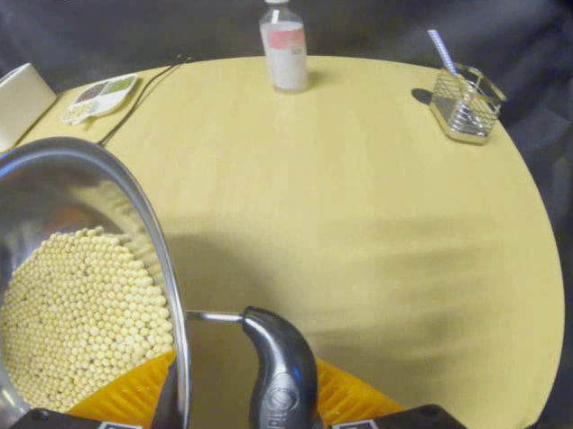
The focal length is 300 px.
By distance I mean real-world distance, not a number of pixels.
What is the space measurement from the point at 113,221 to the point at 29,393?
0.170m

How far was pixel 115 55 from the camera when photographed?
0.482 metres

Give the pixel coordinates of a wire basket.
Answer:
[467,105]

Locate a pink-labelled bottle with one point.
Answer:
[285, 44]

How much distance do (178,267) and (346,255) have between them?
0.518 feet

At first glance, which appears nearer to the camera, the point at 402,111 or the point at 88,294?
the point at 88,294

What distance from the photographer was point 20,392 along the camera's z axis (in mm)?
107

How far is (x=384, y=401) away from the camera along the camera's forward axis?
0.080 m

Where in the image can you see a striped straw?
(441, 50)

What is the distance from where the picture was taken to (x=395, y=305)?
23.3 centimetres

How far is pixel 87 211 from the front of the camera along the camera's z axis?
0.532 feet

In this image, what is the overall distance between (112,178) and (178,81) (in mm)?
447

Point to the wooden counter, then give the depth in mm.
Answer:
[375, 199], 296 mm

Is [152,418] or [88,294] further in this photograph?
[88,294]

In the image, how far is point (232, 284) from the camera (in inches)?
9.74

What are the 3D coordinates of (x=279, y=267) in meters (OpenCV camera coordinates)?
(-0.006, 0.053, 0.257)

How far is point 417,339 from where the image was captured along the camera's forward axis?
0.214 metres

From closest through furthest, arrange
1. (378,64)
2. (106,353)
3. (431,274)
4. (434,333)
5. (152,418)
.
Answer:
(152,418) → (106,353) → (434,333) → (431,274) → (378,64)

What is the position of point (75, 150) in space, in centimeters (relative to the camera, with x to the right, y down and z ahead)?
(-11.2, -4.3, 12.5)

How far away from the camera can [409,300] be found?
23.5 cm

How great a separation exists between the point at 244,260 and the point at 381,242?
131mm
